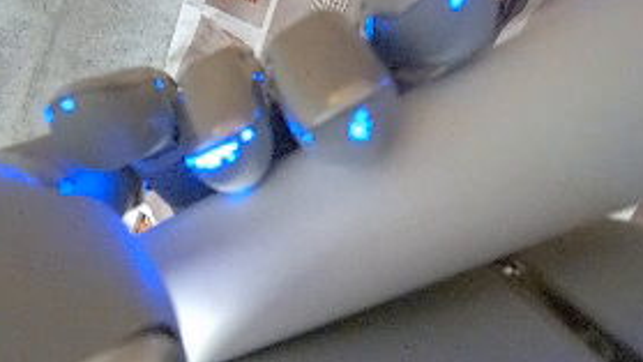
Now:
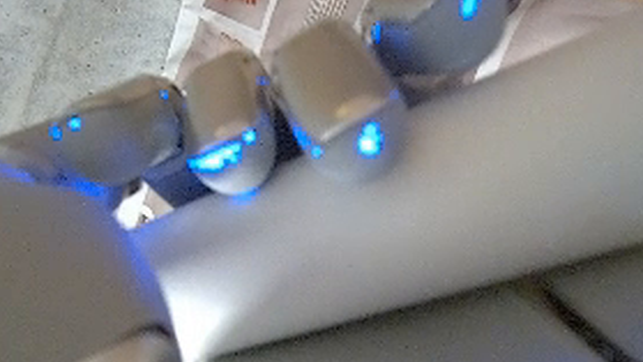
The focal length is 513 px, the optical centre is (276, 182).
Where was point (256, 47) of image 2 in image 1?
[257, 45]
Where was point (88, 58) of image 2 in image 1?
[88, 54]
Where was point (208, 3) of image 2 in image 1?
[210, 0]
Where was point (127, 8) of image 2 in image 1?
[128, 3]
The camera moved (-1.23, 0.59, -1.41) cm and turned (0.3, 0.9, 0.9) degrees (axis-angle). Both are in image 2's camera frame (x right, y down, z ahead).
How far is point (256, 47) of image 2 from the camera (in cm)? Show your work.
Match in image 1: (257, 45)
Lens distortion: small, but non-square pixels can throw off triangulation
Depth by eye ≈ 78.3 cm
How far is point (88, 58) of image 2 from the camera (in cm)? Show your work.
Match in image 1: (88, 54)
Lens distortion: small, but non-square pixels can throw off triangulation
Depth by eye ≈ 88.6 cm
